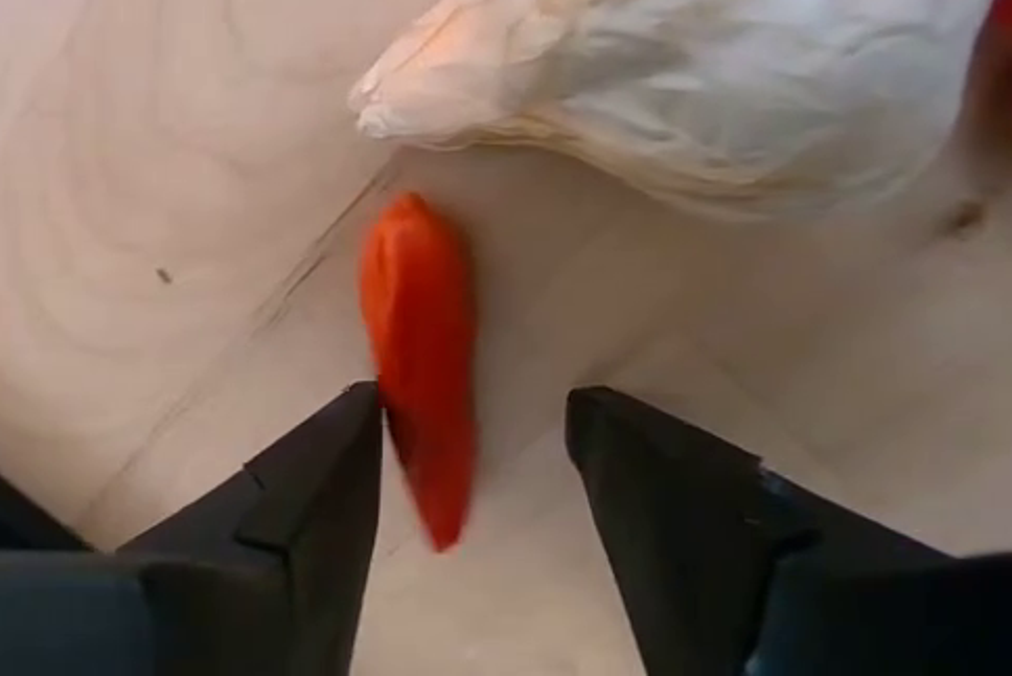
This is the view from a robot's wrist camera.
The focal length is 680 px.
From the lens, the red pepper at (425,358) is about 101 mm away.
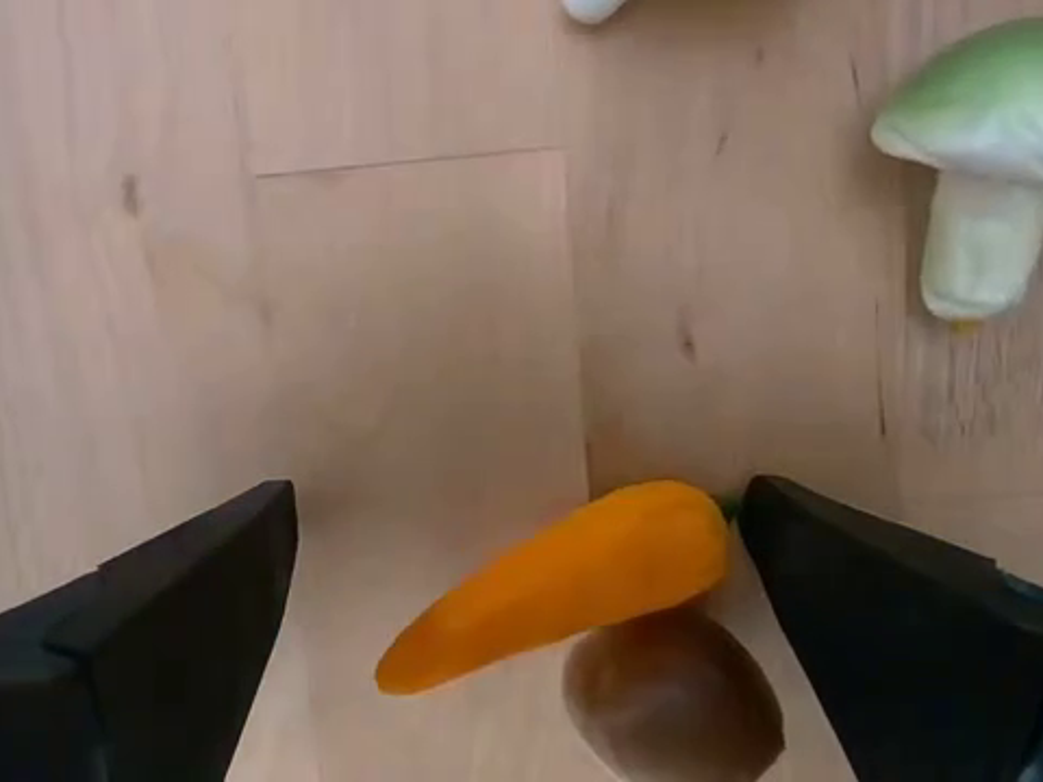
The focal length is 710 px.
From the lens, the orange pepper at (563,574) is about 90 mm away.
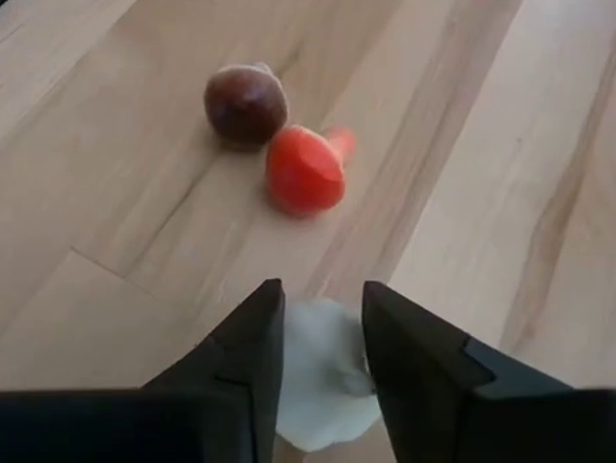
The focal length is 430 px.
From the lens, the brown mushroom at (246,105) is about 132 mm away.
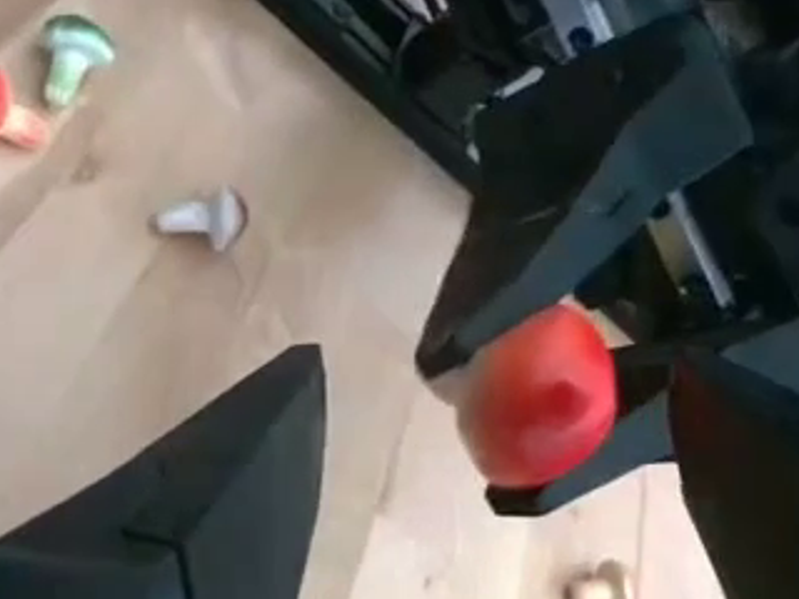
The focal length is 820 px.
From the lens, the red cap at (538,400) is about 118 mm away.
